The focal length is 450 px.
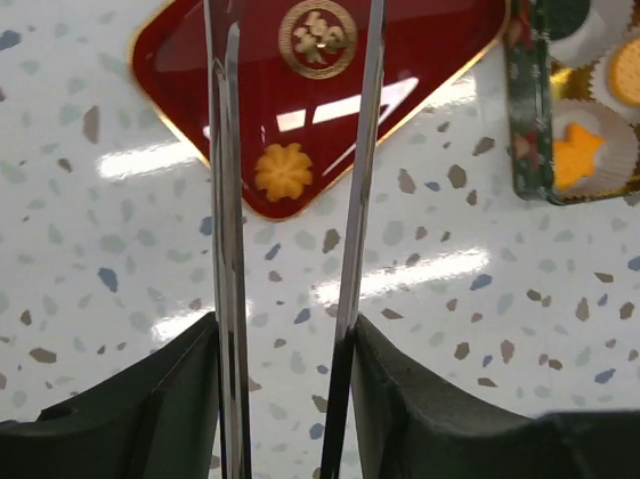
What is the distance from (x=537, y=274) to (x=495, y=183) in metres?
0.085

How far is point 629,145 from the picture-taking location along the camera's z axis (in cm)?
32.8

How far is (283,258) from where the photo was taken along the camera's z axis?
1.148 ft

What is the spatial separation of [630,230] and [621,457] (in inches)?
16.17

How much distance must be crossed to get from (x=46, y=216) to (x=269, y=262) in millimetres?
173

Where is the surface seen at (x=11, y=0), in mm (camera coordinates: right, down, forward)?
(-215, -167, 306)

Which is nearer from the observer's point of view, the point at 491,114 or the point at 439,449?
the point at 439,449

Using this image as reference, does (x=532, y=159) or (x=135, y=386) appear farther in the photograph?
(x=532, y=159)

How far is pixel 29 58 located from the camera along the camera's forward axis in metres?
0.313

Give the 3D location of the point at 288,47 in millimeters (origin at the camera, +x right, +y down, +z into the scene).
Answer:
(-23, -139, 323)

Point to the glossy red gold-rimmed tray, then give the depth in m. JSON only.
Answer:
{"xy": [429, 27], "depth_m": 0.328}

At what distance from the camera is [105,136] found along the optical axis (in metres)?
0.325

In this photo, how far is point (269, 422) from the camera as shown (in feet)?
1.218

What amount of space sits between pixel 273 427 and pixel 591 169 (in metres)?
0.324

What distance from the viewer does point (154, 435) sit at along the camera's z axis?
0.247 ft

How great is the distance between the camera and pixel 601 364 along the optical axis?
38.6 cm

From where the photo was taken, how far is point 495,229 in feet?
1.178

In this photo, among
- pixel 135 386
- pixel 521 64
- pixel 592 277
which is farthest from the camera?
pixel 592 277
